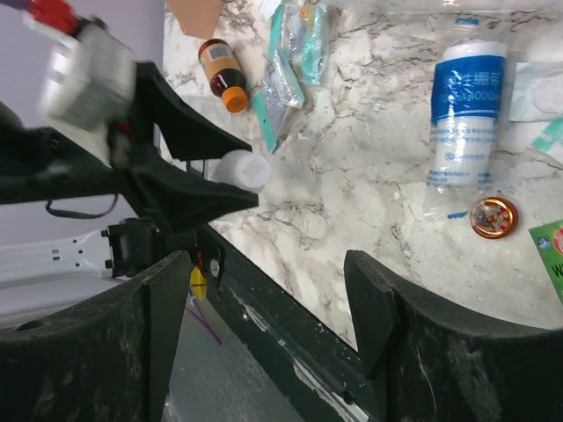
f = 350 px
(1) Would the lens need a shorter focus distance for the orange cap at pixel (235, 100) than for the small white bottle at pixel (241, 169)?
Solution: No
(2) If the robot must leave behind whichever item appears nearer the top of the photo, which of the orange cap at pixel (235, 100) or the small white bottle at pixel (241, 169) does it take?
Solution: The small white bottle
(3) In a camera frame with z pointing forward, is the z-offset from the small white bottle at pixel (241, 169) to the brown medicine bottle at pixel (227, 81) negative or positive?
Solution: Positive
(4) In the camera image, does the orange cap at pixel (235, 100) fail to be on the gripper's right?
Solution: Yes
